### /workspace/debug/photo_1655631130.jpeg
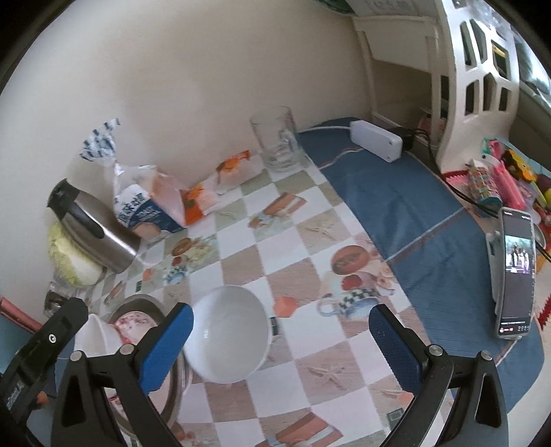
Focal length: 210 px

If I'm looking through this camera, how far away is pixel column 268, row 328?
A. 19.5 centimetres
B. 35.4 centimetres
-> A
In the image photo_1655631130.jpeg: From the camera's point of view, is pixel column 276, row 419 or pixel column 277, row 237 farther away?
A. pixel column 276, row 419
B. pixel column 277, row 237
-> B
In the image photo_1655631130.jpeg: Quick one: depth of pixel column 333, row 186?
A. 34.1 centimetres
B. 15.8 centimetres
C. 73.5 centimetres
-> A
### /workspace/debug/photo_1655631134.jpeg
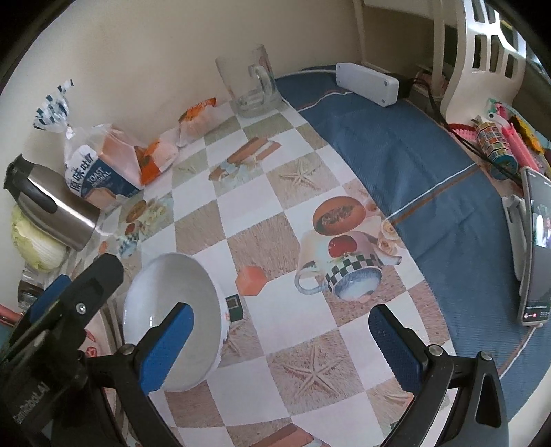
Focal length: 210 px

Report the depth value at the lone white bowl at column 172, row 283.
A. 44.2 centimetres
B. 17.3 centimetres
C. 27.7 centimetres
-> B
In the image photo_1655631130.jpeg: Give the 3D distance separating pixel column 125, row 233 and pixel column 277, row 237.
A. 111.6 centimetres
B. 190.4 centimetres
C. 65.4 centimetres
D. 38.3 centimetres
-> D
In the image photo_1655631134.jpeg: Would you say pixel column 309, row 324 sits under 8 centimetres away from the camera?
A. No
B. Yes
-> A
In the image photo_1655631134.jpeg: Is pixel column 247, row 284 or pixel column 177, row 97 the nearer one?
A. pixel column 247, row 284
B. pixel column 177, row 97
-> A
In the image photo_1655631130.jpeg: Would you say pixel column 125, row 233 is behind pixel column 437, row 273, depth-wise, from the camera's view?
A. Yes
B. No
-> A
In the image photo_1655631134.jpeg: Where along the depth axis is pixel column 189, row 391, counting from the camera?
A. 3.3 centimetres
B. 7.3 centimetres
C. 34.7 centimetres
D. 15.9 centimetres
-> D
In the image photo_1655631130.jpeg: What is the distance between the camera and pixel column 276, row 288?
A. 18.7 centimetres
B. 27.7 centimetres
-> B
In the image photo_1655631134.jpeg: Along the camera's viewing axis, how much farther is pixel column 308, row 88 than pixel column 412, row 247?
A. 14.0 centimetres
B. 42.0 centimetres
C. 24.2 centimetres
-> A
